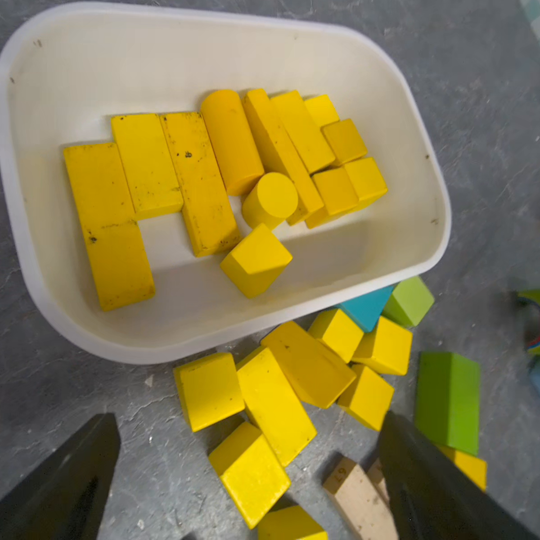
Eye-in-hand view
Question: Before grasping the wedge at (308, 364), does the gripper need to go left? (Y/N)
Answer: N

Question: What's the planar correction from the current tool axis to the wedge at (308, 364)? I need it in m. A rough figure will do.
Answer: 0.04 m to the right; 0.05 m down

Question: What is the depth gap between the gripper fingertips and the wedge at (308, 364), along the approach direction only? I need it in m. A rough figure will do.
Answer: 0.08 m

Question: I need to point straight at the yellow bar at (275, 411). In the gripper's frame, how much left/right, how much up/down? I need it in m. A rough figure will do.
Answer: 0.02 m to the right; 0.07 m down

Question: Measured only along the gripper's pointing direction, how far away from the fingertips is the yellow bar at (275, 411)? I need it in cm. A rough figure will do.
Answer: 6 cm

